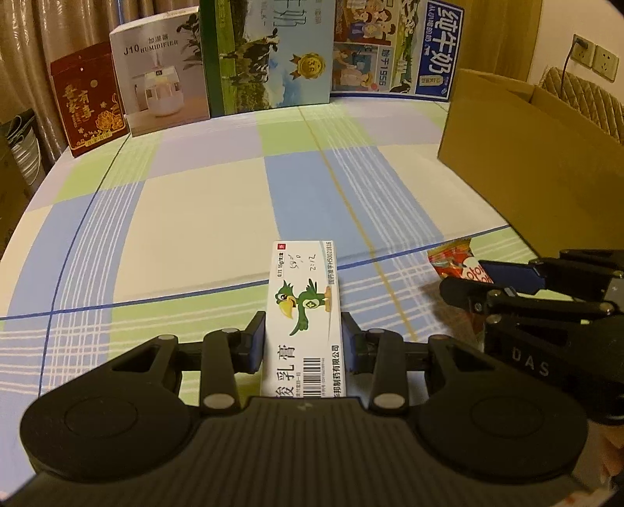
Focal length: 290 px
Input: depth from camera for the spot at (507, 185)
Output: The spot at (507, 185) has a depth from the camera of 251 mm.
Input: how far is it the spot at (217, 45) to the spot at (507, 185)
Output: The real-world distance between the spot at (217, 45) and the spot at (507, 185) is approximately 412 mm.
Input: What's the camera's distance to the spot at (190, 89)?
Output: The spot at (190, 89) sits 366 mm from the camera.
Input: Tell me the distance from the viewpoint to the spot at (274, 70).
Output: The spot at (274, 70) is at a depth of 386 mm.
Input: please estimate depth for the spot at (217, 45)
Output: The spot at (217, 45) appears at a camera distance of 329 mm.
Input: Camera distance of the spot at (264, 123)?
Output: The z-distance from the camera to the spot at (264, 123) is 397 mm.
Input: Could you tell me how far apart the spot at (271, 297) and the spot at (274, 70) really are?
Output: The spot at (271, 297) and the spot at (274, 70) sit about 379 mm from each other.
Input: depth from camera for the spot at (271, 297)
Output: Measured from the camera, the spot at (271, 297) is 151 mm away.
